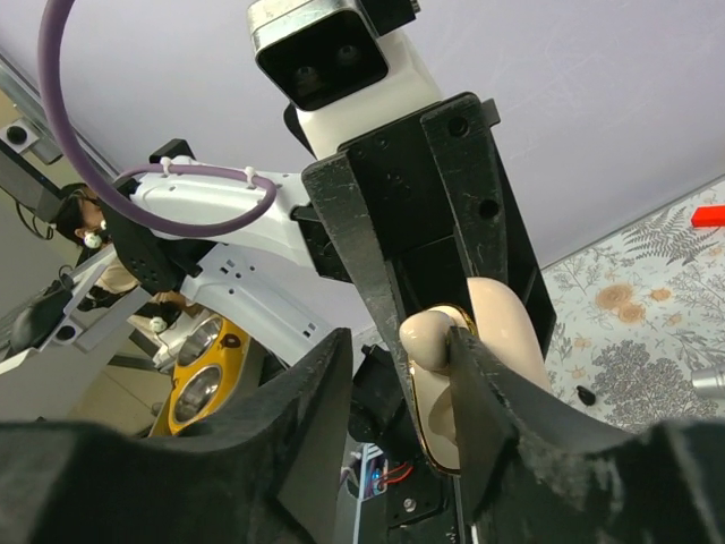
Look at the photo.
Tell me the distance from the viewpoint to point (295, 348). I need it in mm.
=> 508 mm
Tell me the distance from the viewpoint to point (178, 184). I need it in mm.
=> 413 mm
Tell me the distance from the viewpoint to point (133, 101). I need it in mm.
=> 719 mm
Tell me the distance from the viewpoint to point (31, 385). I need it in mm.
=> 2120 mm
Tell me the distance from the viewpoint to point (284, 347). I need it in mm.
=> 509 mm
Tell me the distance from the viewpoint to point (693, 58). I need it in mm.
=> 623 mm
